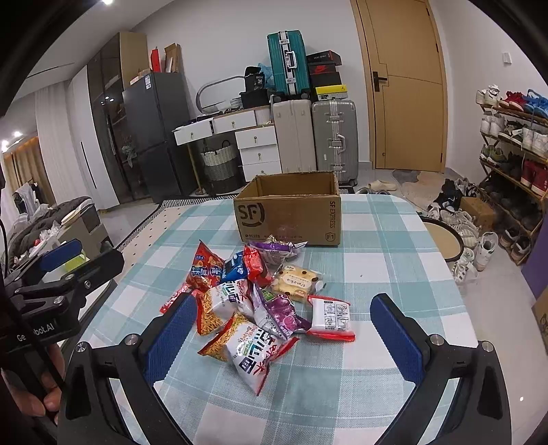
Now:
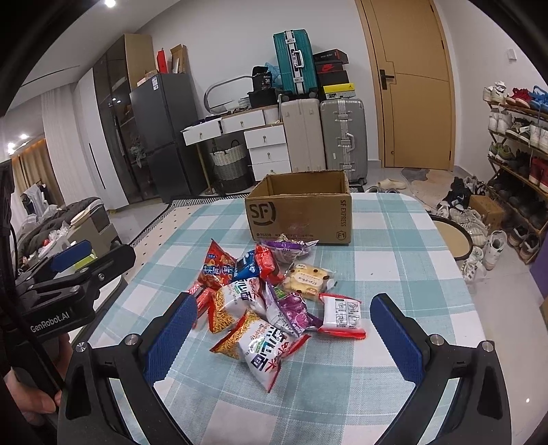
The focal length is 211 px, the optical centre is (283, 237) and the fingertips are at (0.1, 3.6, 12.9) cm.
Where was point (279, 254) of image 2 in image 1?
[268, 255]
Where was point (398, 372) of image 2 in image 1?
[389, 374]
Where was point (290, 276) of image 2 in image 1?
[279, 278]
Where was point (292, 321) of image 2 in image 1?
[280, 323]
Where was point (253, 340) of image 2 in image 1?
[240, 343]
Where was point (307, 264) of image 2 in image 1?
[295, 266]
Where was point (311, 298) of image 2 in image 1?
[299, 300]
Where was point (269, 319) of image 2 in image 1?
[256, 321]
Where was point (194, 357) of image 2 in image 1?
[182, 360]
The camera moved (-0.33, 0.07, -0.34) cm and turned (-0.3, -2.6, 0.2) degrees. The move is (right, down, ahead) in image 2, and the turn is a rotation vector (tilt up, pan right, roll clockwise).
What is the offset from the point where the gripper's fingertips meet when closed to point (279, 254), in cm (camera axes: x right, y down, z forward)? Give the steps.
Match in image 1: (268, 255)
Lens distortion: small
With the camera's turn undone = (268, 255) rotated by (0.3, 2.6, -0.2) degrees = (278, 254)
Parallax in x = 278 − 279 = -1 px, too small to triangulate
Depth by eye ≈ 39.0 cm
Right of the camera = (x − centre x) × depth ÷ focal length = (279 − 283) × 39.0 ÷ 211 = -0.7 cm
Down from the camera = (y − centre y) × depth ÷ focal length = (254 − 237) × 39.0 ÷ 211 = 3.1 cm
Offset = (right, down, depth) − fingertips = (-0.7, 3.1, 39.0) − (0.1, 3.6, 12.9) = (-0.8, -0.5, 26.1) cm
Between the fingers? no
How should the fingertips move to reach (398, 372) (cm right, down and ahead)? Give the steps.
Match in image 1: (389, 374)
Lens distortion: too large to triangulate
Depth by eye ≈ 20.4 cm
Right of the camera ≈ 15.1 cm
Down from the camera ≈ 17.8 cm
Offset = (right, down, depth) − fingertips = (15.1, 17.8, 20.4) − (0.1, 3.6, 12.9) = (15.0, 14.2, 7.5) cm
Between the fingers? no
